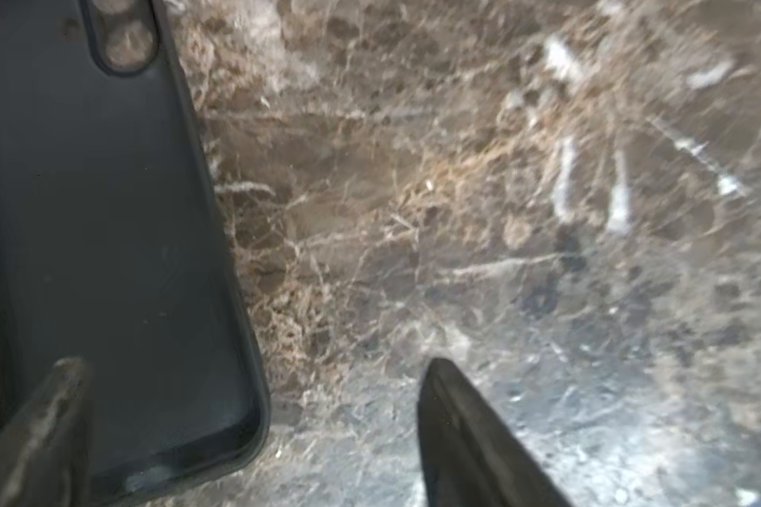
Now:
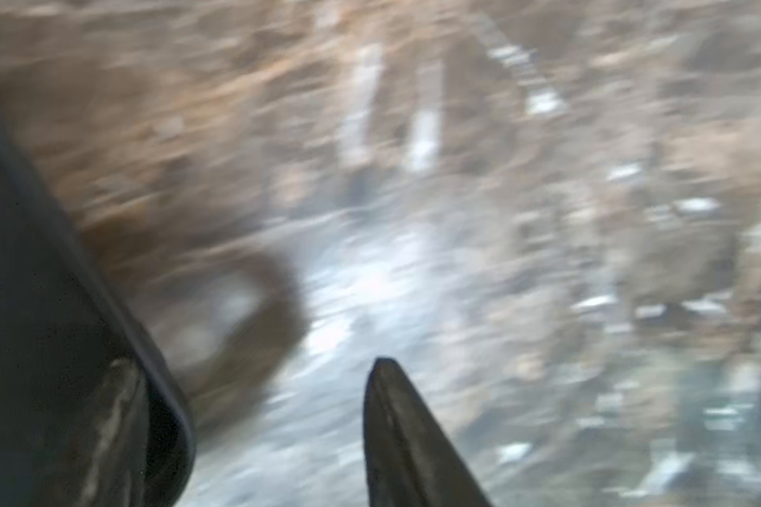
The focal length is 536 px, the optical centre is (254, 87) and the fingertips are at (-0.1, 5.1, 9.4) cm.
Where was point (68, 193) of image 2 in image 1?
[368, 222]
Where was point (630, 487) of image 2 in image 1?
out of view
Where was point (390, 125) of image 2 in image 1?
[587, 195]
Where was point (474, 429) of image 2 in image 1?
[697, 465]
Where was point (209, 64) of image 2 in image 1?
[454, 147]
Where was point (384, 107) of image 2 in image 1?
[581, 181]
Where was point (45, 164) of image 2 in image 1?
[353, 202]
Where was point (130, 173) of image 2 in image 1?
[404, 213]
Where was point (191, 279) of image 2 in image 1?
[445, 290]
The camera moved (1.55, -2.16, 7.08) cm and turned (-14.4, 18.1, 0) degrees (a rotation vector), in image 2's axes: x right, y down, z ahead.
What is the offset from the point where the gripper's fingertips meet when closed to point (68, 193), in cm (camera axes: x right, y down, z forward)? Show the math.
Same point in image 1: (368, 222)
Lens distortion: small
Corrected for the turn = (368, 222) rotated by (14.4, -18.1, 0) degrees = (195, 82)
Disparity in x = 195 - 68 = 127 px
Pixels from centre = 195 - 254 = -59 px
Depth = (focal length * move right - pixels from centre * move ahead) / disparity = (536 * 1.55 - (-59) * 7.08) / 127 = (830.8 - (-417.72)) / 127 = 1248.52 / 127 = 9.8 cm
Right of the camera = (x - centre x) * depth / focal length = (68 - 254) * 9.8 / 536 = -3.4 cm
Down from the camera = (y - centre y) * depth / focal length = (193 - 87) * 9.8 / 536 = 1.9 cm
From the fingertips = (right, down, depth) - fingertips = (-3.4, 1.9, 9.8) - (-0.1, 5.1, 9.4) = (-3.3, -3.2, 0.4) cm
Is that point where the fingertips would close? no
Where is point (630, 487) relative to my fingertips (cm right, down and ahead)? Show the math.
Same point in image 1: out of view, so can't triangulate
Depth by eye: about 13.9 cm
Right of the camera: about 9.8 cm
Down from the camera: about 9.7 cm
From the fingertips = (right, down, depth) - fingertips = (9.8, 9.7, 13.9) - (-0.1, 5.1, 9.4) = (9.9, 4.6, 4.5) cm
Is that point where the fingertips would close? no
